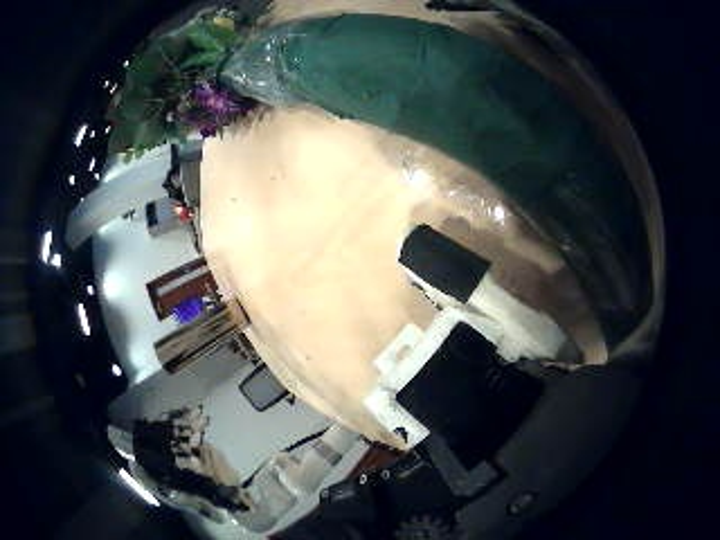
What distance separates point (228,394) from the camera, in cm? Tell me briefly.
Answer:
Seen from the camera, point (228,394) lies at a depth of 151 cm.
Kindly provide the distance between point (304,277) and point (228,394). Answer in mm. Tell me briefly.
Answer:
A string stretched from point (304,277) to point (228,394) would measure 2670 mm.
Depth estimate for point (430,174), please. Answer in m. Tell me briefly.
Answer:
The depth of point (430,174) is 0.06 m.
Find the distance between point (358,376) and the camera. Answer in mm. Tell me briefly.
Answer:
Point (358,376) has a depth from the camera of 174 mm.
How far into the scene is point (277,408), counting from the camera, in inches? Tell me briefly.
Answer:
The distance between the lens and point (277,408) is 61 in.
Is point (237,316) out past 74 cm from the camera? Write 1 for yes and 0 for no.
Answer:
0
